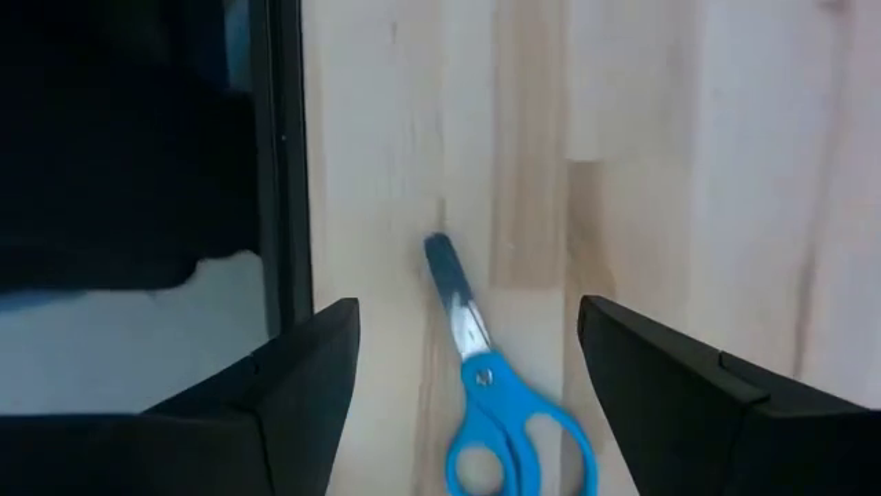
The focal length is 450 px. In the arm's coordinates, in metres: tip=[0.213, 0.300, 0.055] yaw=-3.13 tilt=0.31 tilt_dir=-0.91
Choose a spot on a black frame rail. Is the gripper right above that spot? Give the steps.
Black frame rail: pixel (282, 166)
Spot straight below the gripper: (496, 277)
Gap right in the picture ≈ -0.083 m
Gap up in the picture ≈ 0.042 m
Picture right, in the arm's axes = (cos(yaw), sin(yaw)) = (cos(-3.13), sin(-3.13)) = (-1.000, -0.012)
Picture up, in the arm's axes = (-sin(yaw), cos(yaw)) = (0.012, -1.000)
Move = gap right × picture right + gap up × picture up = -0.083 × (-1.000, -0.012) + 0.042 × (0.012, -1.000) = (0.084, -0.041) m
Target = tip + move = (0.213, 0.300) + (0.084, -0.041) = (0.297, 0.259) m
Length of the move = √(0.084² + (-0.041)²) = 0.093 m
Lined up (within 0.02 m)? 0.093 ≥ 0.02, so no
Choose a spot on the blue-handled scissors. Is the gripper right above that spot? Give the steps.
Blue-handled scissors: pixel (489, 401)
Spot straight below the gripper: (496, 277)
Gap right in the picture ≈ -0.002 m
Gap up in the picture ≈ -0.047 m
Picture right, in the arm's axes = (cos(yaw), sin(yaw)) = (cos(-3.13), sin(-3.13)) = (-1.000, -0.012)
Picture up, in the arm's axes = (-sin(yaw), cos(yaw)) = (0.012, -1.000)
Move = gap right × picture right + gap up × picture up = -0.002 × (-1.000, -0.012) + (-0.047) × (0.012, -1.000) = (0.001, 0.047) m
Target = tip + move = (0.213, 0.300) + (0.001, 0.047) = (0.214, 0.347) m
Length of the move = √(0.001² + 0.047²) = 0.047 m
Lined up (within 0.02 m)? 0.047 ≥ 0.02, so no
